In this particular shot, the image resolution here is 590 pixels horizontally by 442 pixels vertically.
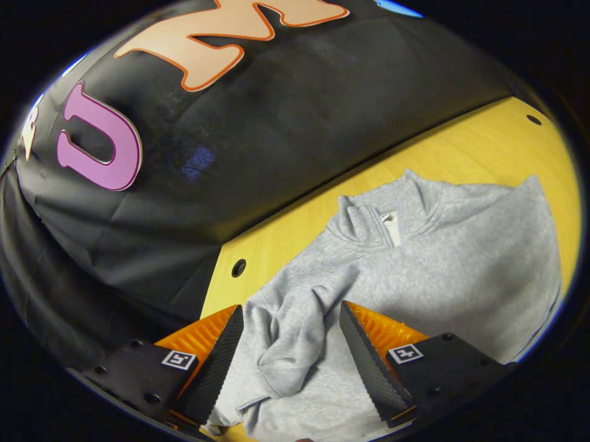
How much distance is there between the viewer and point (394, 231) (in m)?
0.241

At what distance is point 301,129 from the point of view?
321mm

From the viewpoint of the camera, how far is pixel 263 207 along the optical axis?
462 mm

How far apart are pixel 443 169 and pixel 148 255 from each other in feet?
2.537

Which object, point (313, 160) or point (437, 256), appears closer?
point (437, 256)

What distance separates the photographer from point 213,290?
0.450 metres

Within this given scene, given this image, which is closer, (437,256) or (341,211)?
(437,256)

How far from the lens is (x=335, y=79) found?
0.245 m

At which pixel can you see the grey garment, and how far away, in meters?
[435,270], 0.164 meters

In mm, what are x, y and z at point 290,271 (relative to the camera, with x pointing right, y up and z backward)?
(-7, -89, -295)

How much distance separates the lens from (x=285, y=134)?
0.329 metres

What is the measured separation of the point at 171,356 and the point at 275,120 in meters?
0.371

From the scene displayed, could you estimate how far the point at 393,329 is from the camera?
0.092 m

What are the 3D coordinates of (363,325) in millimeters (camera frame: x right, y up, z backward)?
(44, -75, -103)

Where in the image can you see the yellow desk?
(484, 147)

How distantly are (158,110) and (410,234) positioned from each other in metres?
0.472

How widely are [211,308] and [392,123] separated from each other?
60.6cm

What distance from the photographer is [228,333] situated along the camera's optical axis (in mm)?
99
